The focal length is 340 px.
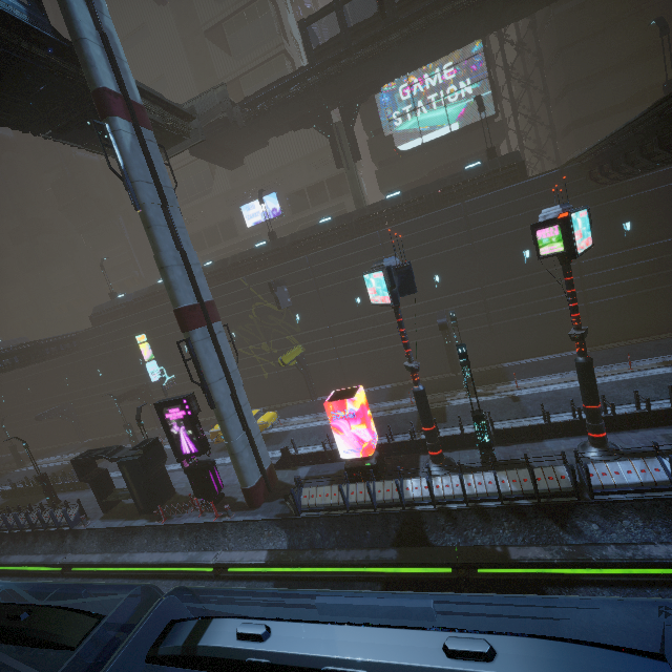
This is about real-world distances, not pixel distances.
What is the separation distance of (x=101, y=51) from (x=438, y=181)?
19.8m

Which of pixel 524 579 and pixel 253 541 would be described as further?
pixel 253 541

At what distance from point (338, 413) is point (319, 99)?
24478 millimetres

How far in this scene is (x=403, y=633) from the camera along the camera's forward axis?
3.97 metres

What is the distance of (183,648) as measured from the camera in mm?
4695

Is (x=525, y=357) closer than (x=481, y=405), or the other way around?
(x=481, y=405)

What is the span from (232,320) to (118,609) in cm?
2065

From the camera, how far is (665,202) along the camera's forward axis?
66.4 feet

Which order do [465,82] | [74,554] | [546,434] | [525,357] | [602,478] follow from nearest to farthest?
[602,478] < [546,434] < [74,554] < [525,357] < [465,82]

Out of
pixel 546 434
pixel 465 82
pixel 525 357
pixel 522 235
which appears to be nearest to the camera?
pixel 546 434

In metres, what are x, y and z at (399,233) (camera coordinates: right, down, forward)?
(4.65, -7.50, 24.61)

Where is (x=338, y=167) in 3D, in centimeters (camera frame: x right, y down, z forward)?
(22, -1421, 2833)

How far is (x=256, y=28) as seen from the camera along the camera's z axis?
38500 millimetres

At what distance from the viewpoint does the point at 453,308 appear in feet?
81.6

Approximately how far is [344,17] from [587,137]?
22209 mm

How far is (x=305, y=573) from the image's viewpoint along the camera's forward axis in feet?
42.2

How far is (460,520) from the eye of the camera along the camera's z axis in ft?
41.0

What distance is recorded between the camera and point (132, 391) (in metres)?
33.0

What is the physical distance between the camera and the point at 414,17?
71.2 ft

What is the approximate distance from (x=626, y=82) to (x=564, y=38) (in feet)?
20.3

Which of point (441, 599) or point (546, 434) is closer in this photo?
point (441, 599)

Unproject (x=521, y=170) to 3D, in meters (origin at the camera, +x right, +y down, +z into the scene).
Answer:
(12.19, -10.87, 22.09)

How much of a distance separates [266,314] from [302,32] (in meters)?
20.7
